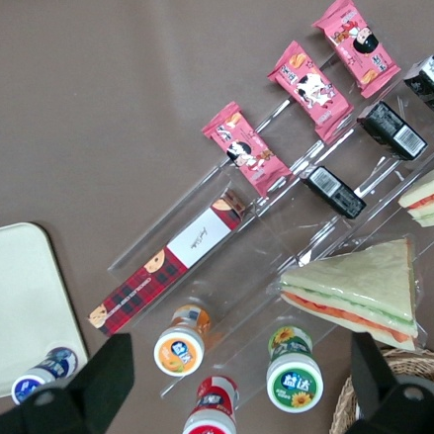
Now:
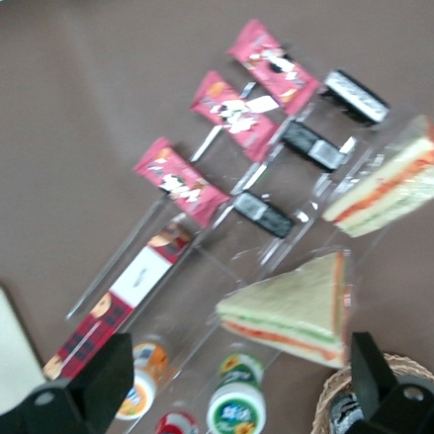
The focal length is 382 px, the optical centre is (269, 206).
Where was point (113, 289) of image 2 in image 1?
[169, 246]
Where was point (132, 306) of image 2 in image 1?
[186, 267]
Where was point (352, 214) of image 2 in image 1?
[430, 202]
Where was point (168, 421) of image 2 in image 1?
[213, 383]
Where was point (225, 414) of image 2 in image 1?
[286, 382]
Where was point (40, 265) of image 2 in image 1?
[85, 214]
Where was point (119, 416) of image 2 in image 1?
[166, 373]
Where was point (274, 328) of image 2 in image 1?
[344, 305]
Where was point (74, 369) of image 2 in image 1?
[118, 321]
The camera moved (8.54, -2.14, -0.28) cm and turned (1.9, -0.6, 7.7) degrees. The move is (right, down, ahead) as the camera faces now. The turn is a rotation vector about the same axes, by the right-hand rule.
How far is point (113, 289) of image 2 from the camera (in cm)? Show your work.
Match in image 1: (169, 246)
Lens distortion: small
Corrected for the turn = (169, 246) rotated by (-1.9, 0.6, -7.7) degrees = (180, 272)
Shift in x = 180 - 113 = 67 px
Pixels from centre = 180 - 269 = -89 px
Depth = (focal length · move right - pixels from centre · move ahead) / shift = (382 · 8.54 - (-89) · (-0.28)) / 67 = (3262.28 - 24.92) / 67 = 3237.36 / 67 = 48.3 cm
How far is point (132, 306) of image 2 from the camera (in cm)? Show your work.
Match in image 1: (186, 267)
Lens distortion: small
Corrected for the turn = (186, 267) rotated by (-1.9, 0.6, -7.7) degrees = (199, 290)
Shift in x = 199 - 132 = 67 px
Pixels from centre = 199 - 269 = -70 px
Depth = (focal length · move right - pixels from centre · move ahead) / shift = (382 · 8.54 - (-70) · (-0.28)) / 67 = (3262.28 - 19.6) / 67 = 3242.68 / 67 = 48.4 cm
